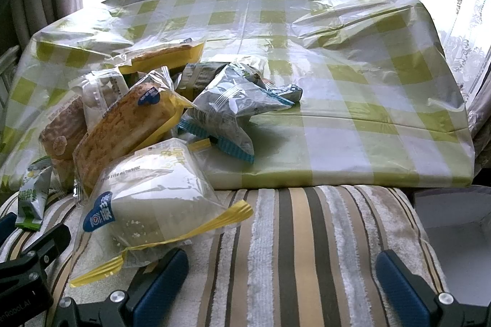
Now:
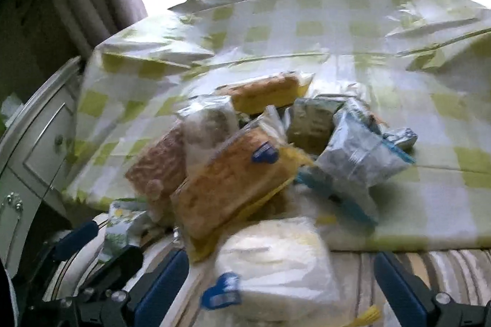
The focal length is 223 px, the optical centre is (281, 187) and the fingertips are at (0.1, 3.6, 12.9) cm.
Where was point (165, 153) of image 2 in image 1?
[72, 114]
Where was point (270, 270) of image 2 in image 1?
[138, 182]
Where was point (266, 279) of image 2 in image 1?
[134, 189]
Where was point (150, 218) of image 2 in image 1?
[58, 180]
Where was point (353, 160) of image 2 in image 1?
[224, 96]
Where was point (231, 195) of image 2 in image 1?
[119, 138]
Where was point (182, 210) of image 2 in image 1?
[80, 163]
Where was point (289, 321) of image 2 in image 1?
[161, 229]
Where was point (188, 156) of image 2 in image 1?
[88, 117]
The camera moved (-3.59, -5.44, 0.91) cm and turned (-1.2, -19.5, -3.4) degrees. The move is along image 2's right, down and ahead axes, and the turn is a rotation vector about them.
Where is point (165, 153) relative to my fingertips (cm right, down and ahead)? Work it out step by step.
Same point in image 1: (72, 114)
Lens distortion: too large to triangulate
Estimated depth ~ 18.7 cm
Right of the camera ~ -11.0 cm
Down from the camera ~ -3.2 cm
Offset = (right, down, depth) - fingertips = (-11.0, -3.2, 18.7) - (0.1, 3.6, 12.9) = (-11.1, -6.8, 5.8) cm
If I closed now, would that point be between the fingertips? no
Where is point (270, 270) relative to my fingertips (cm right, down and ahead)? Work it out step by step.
Same point in image 1: (138, 182)
Lens distortion: large, but it has little effect on this depth
With the camera's turn undone = (138, 182) rotated by (1.2, 19.5, 3.4) degrees = (229, 173)
Parallax in y = 173 - 270 = -97 px
Pixels from centre = 173 - 187 = -14 px
Depth = (focal length * move down - pixels from centre * move ahead) / parallax = (223 * (-5.44) - (-14) * 0.91) / (-97) = (-1213.12 - (-12.74)) / (-97) = -1200.38 / (-97) = 12.4 cm
Right of the camera ~ -0.7 cm
Down from the camera ~ 4.9 cm
Offset = (right, down, depth) - fingertips = (-0.7, 4.9, 12.4) - (0.1, 3.6, 12.9) = (-0.8, 1.3, -0.5) cm
If I closed now, would that point be between the fingertips? maybe
